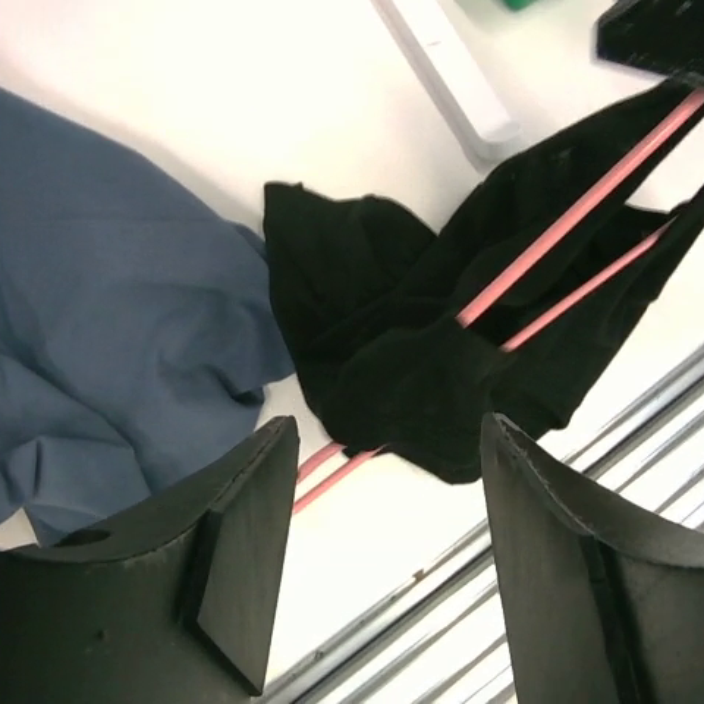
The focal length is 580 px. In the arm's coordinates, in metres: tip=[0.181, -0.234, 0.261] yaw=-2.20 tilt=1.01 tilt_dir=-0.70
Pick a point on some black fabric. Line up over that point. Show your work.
Black fabric: pixel (368, 289)
Going straight down, the gripper lands at: (353, 430)
Error right in the picture ≈ 0.008 m
Error up in the picture ≈ 0.087 m
Picture right, in the arm's axes = (cos(yaw), sin(yaw)) = (cos(-2.20), sin(-2.20)) = (-0.589, -0.808)
Picture up, in the arm's axes = (-sin(yaw), cos(yaw)) = (0.808, -0.589)
Move = error right × picture right + error up × picture up = 0.008 × (-0.589, -0.808) + 0.087 × (0.808, -0.589) = (0.066, -0.058) m
Target = tip + move = (0.181, -0.234) + (0.066, -0.058) = (0.247, -0.292) m
Distance to move = √(0.066² + (-0.058)²) = 0.088 m
Already lined up (within 0.02 m)? 0.088 ≥ 0.02, so no
